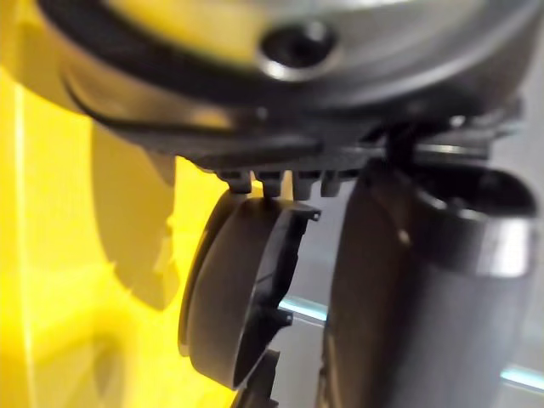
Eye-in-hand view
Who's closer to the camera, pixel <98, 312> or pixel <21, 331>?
pixel <21, 331>
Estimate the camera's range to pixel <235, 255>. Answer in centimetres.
15.1
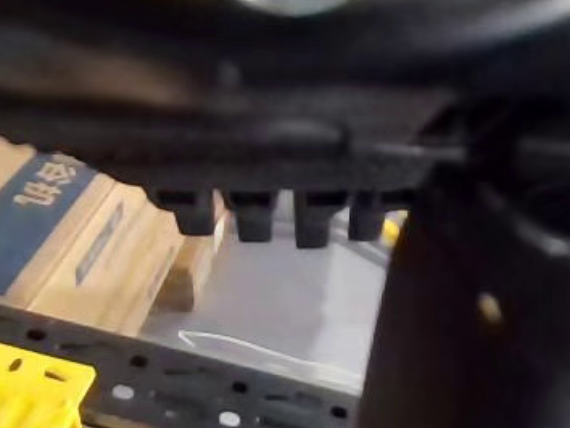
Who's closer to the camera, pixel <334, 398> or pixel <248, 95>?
pixel <248, 95>
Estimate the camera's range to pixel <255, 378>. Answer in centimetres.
28.9
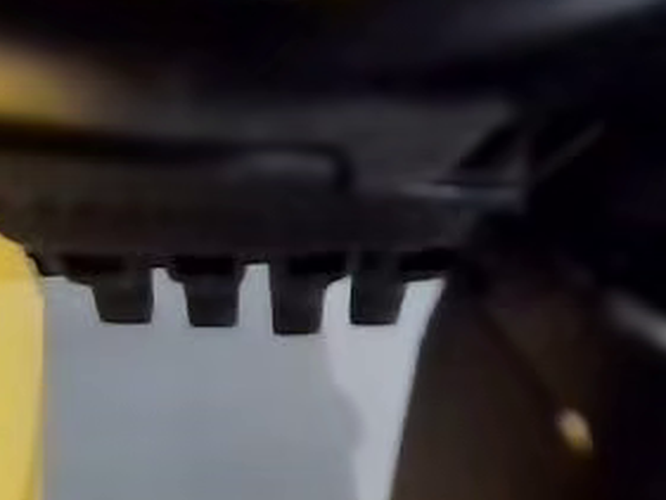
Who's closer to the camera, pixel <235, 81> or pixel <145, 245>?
pixel <235, 81>
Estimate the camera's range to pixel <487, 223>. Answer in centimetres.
6.7
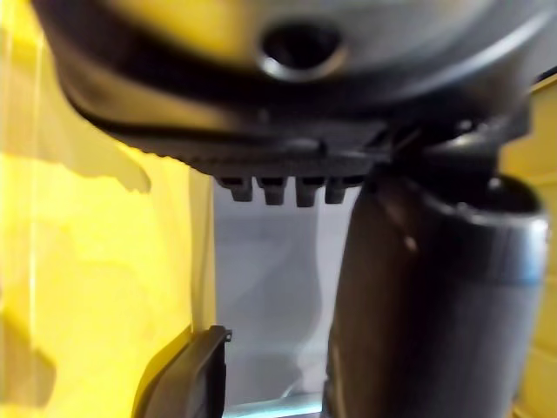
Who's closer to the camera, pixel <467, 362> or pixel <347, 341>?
pixel <467, 362>
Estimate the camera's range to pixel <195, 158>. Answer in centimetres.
6.7
